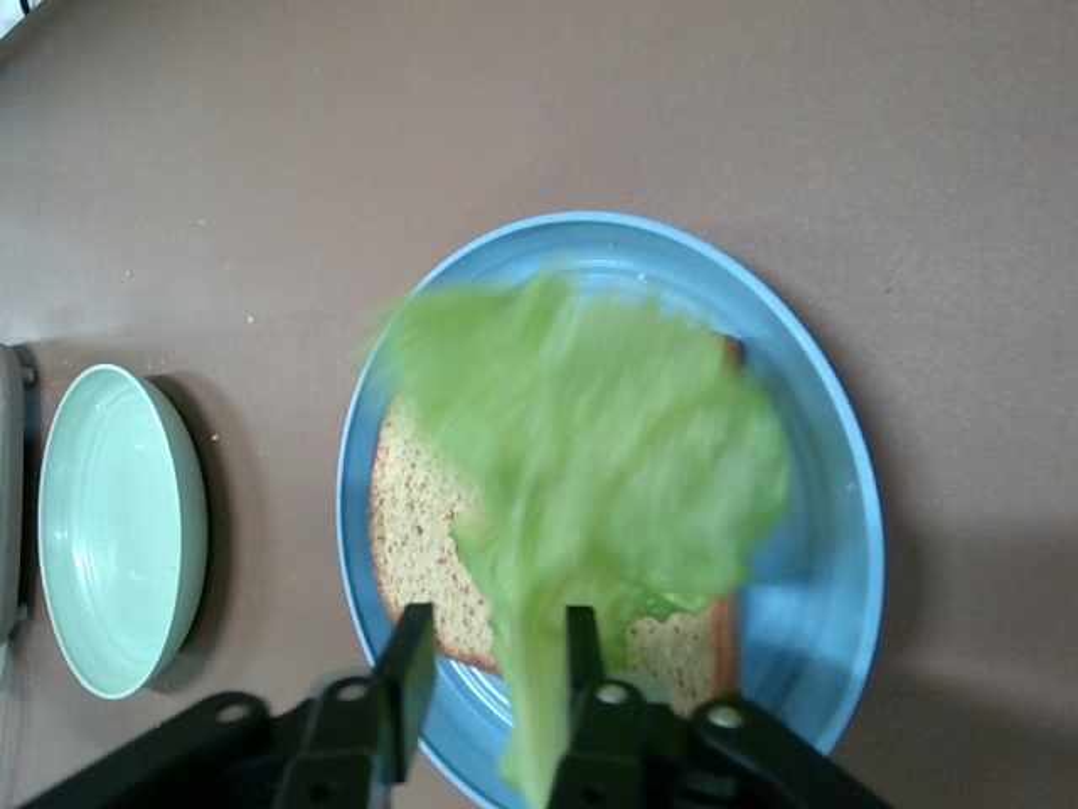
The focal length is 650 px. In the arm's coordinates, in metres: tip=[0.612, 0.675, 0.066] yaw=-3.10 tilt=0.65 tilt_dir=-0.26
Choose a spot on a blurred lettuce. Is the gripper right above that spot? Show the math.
Blurred lettuce: pixel (588, 422)
Spot straight below the gripper: (540, 628)
Offset right in the image ≈ 0.009 m
Offset up in the image ≈ 0.057 m
Image right, in the arm's axes = (cos(yaw), sin(yaw)) = (cos(-3.10), sin(-3.10)) = (-0.999, -0.042)
Image up, in the arm's axes = (-sin(yaw), cos(yaw)) = (0.042, -0.999)
Move = offset right × image right + offset up × image up = 0.009 × (-0.999, -0.042) + 0.057 × (0.042, -0.999) = (-0.007, -0.057) m
Target = tip + move = (0.612, 0.675) + (-0.007, -0.057) = (0.605, 0.618) m
Distance to move = √((-0.007)² + (-0.057)²) = 0.057 m
Lined up (within 0.02 m)? 0.057 ≥ 0.02, so no
